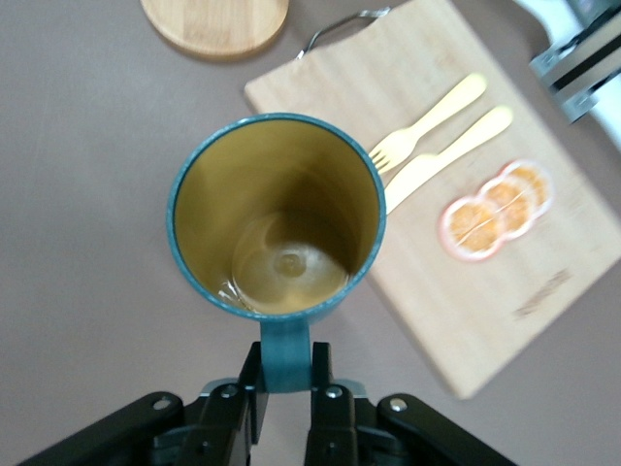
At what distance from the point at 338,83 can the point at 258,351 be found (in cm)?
27.1

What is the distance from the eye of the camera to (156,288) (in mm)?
297

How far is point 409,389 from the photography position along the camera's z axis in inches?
12.35

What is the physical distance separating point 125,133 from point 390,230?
24.0 centimetres

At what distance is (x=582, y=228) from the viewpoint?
1.176 ft

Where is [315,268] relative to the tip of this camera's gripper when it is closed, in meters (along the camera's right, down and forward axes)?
(0.011, -0.047, 0.019)

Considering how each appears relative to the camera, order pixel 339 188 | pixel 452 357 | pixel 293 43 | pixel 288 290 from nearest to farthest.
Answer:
pixel 339 188, pixel 288 290, pixel 452 357, pixel 293 43

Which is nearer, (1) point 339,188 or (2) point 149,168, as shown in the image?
(1) point 339,188

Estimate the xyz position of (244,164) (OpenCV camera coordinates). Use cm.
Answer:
(-2.6, -2.7, 14.0)

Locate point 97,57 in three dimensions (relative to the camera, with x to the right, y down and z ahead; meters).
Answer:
(-0.189, -0.157, 0.327)

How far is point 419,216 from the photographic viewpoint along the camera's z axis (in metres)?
0.329

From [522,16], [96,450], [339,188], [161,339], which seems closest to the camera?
[96,450]

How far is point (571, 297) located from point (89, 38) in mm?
492

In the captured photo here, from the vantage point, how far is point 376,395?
308 mm

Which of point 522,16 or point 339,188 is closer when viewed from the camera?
point 339,188

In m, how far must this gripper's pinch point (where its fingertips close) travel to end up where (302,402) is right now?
0.151

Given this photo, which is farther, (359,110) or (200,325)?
(359,110)

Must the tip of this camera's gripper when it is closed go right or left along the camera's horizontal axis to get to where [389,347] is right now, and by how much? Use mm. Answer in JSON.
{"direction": "right", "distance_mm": 75}

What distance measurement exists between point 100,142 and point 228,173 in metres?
0.234

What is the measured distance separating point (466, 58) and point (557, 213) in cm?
17.6

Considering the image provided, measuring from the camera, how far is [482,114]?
0.361 metres

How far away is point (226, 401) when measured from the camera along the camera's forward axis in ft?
0.374

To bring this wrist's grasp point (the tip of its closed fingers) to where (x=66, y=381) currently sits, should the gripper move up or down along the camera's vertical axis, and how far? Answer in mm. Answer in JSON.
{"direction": "down", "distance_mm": 43}

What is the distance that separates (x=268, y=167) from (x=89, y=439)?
103 millimetres

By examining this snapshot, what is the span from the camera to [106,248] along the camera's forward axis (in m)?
0.297

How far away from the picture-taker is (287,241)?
0.185m

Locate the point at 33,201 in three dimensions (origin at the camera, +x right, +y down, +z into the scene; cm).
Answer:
(-22.2, -2.8, 29.5)
